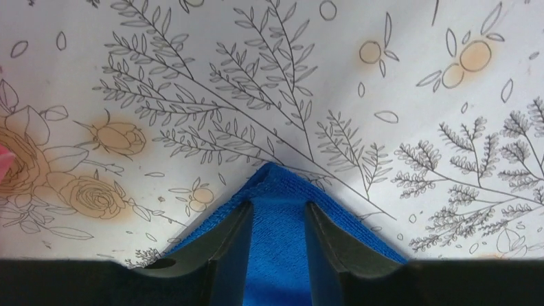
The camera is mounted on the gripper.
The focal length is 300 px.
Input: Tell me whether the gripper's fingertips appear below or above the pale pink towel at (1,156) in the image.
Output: below
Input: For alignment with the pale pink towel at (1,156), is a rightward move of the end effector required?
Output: no
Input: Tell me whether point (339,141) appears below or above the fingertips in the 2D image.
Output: above
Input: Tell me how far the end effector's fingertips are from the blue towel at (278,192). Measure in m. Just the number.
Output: 0.009
